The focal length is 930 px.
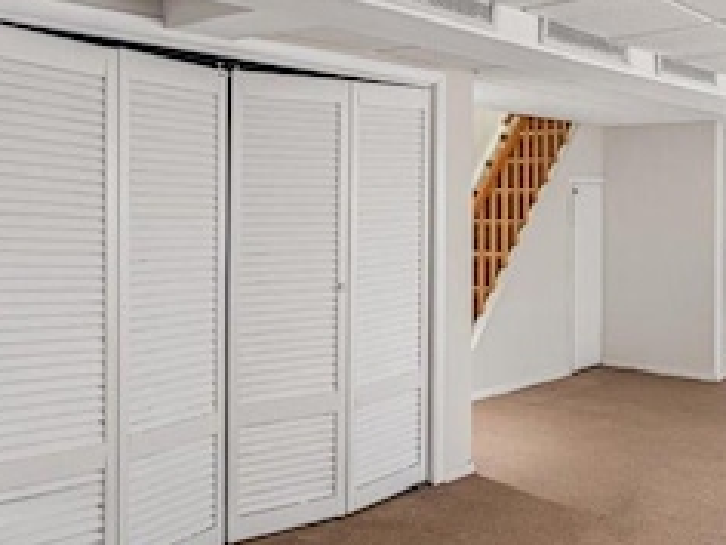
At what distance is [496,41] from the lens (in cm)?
342

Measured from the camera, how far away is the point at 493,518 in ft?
14.1

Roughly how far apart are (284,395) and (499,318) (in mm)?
3031

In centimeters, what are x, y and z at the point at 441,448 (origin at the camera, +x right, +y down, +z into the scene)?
(42, 88, 478)

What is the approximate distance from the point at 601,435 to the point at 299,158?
280cm

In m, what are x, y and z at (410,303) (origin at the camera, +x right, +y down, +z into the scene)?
(0.26, 0.14, 4.63)

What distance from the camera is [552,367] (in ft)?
24.0

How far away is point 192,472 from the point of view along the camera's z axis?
387cm

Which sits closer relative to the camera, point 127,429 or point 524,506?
point 127,429

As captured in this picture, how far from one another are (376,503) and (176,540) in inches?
42.2

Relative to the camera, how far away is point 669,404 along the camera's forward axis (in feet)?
21.0

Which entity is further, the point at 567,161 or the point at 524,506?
the point at 567,161

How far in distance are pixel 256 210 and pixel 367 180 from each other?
62 centimetres

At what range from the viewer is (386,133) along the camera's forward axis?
14.5 ft

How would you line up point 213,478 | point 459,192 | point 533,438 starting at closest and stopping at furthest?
point 213,478 < point 459,192 < point 533,438

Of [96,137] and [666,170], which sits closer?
[96,137]

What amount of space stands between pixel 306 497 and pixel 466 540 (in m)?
0.74

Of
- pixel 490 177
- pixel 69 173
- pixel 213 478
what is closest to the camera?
pixel 69 173

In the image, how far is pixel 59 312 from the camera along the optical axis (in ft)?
10.8

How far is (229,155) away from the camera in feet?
12.8

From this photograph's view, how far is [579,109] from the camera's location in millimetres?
6430

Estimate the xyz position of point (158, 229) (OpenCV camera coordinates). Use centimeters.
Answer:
(-75, -18, 362)

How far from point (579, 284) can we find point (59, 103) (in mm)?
5279
